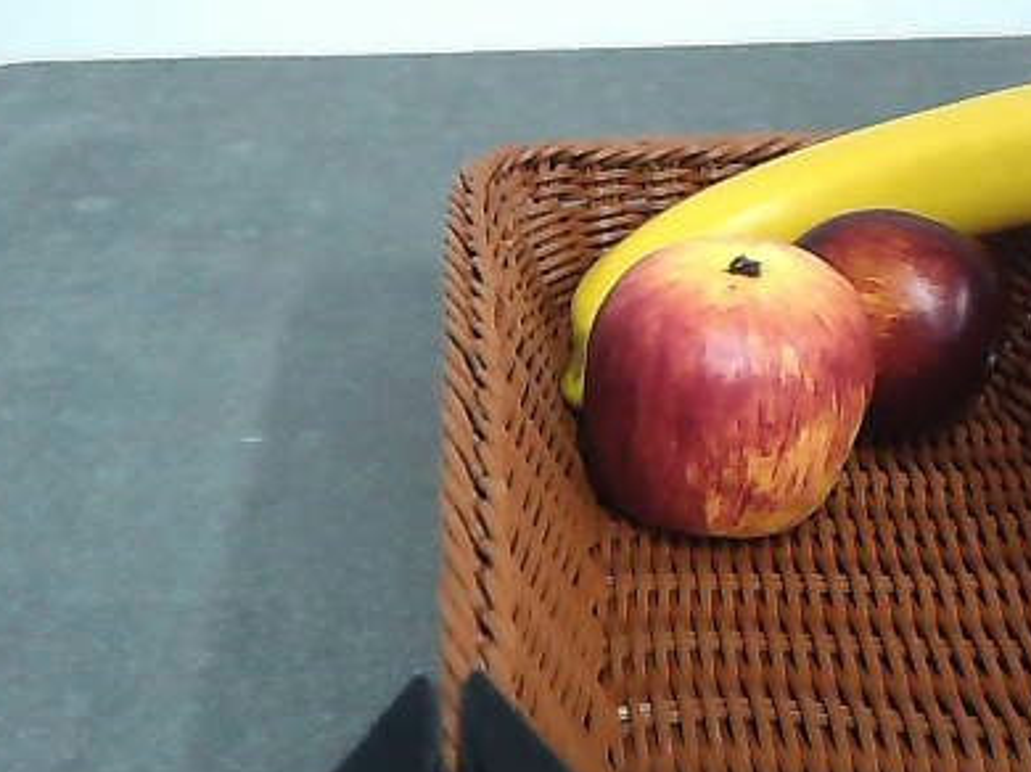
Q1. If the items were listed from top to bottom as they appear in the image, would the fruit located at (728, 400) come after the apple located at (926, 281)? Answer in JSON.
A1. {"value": "yes"}

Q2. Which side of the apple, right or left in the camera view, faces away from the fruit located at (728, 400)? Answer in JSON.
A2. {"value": "right"}

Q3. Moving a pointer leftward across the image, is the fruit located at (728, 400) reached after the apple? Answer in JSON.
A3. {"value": "yes"}

